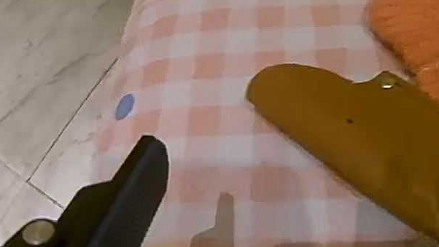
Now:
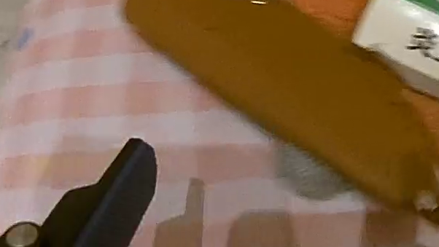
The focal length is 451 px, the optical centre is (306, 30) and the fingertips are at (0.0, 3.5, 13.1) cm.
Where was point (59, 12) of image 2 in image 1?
[167, 82]
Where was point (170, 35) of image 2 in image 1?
[300, 121]
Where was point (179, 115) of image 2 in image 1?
[309, 202]
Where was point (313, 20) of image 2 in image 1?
out of view
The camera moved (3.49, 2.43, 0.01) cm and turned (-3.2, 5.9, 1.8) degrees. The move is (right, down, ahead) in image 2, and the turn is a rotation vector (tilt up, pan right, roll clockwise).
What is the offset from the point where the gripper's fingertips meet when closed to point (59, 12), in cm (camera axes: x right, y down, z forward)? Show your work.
Same point in image 1: (167, 82)
Lens distortion: too large to triangulate
Depth ≈ 19.7 cm
Right of the camera ≈ -12.1 cm
Down from the camera ≈ -0.9 cm
Offset = (right, down, depth) - fingertips = (-12.1, -0.9, 19.7) - (0.0, 3.5, 13.1) = (-12.1, -4.4, 6.6) cm
Would closing now pinch that exact spot? no
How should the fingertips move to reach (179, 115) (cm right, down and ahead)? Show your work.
Same point in image 1: (309, 202)
Lens distortion: large, but it mostly cancels out here
Without the rotation = (309, 202) rotated by (3.2, -5.9, -1.8) degrees = (268, 175)
Parallax in x = 268 - 179 = 89 px
Pixels from centre = 268 - 306 = -38 px
Depth = (focal length * move right - pixels from centre * move ahead) / parallax = (451 * 3.49 - (-38) * 0.01) / 89 = (1573.99 - (-0.38)) / 89 = 1574.37 / 89 = 17.7 cm
Right of the camera ≈ -5.2 cm
Down from the camera ≈ 3.5 cm
Offset = (right, down, depth) - fingertips = (-5.2, 3.5, 17.7) - (0.0, 3.5, 13.1) = (-5.2, 0.0, 4.6) cm
Would closing now pinch that exact spot? no
